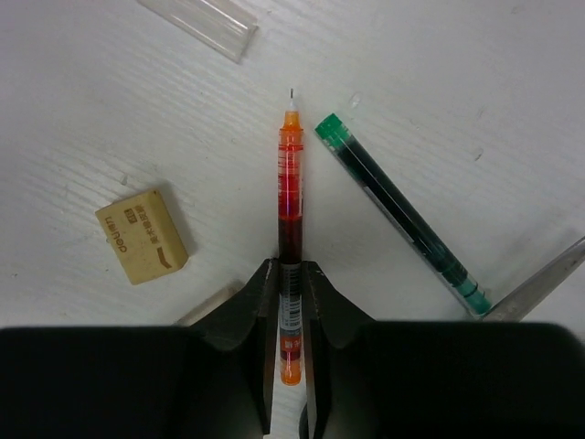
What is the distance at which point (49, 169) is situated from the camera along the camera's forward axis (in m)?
0.139

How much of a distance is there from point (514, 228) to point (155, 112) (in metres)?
0.148

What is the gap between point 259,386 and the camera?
78 mm

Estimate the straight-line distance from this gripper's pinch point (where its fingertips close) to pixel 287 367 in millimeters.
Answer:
42

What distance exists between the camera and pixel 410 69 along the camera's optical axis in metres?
0.129

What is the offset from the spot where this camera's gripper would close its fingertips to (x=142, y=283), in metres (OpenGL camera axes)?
(-0.063, -0.007, -0.003)

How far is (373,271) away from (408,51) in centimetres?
8.5

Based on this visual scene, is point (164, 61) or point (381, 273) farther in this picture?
point (381, 273)

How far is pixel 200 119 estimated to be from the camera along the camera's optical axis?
0.134 metres

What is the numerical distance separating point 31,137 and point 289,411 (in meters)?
0.161

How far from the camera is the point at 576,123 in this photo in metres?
0.134

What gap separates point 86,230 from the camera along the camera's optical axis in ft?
0.480

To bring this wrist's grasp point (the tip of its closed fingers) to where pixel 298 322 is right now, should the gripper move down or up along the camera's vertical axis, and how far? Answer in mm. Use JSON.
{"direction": "down", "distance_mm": 22}

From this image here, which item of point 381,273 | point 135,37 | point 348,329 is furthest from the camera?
point 381,273

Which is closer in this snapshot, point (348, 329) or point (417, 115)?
point (348, 329)

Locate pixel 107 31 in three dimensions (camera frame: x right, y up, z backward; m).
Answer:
(-0.064, 0.066, -0.126)

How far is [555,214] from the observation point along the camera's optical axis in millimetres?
144

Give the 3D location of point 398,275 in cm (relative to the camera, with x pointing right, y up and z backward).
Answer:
(4.6, -2.4, -15.1)

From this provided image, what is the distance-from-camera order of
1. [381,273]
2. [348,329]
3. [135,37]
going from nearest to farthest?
[348,329]
[135,37]
[381,273]

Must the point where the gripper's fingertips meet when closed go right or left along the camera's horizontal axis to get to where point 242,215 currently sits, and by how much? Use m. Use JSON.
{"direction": "left", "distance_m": 0.019}

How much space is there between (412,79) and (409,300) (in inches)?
3.52

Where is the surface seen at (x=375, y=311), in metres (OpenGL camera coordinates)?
(0.037, -0.040, -0.156)

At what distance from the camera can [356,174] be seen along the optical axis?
0.135 metres

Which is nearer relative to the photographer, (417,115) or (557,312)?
(417,115)

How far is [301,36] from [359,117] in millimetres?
36

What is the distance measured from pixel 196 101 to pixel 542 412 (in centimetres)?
13.1

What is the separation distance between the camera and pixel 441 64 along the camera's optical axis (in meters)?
0.129
